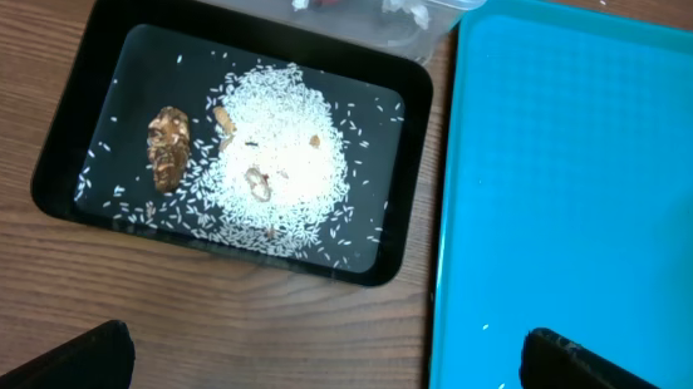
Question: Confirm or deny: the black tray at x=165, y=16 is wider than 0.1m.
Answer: Yes.

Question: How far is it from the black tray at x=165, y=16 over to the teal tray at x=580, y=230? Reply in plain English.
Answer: That's roughly 0.408m.

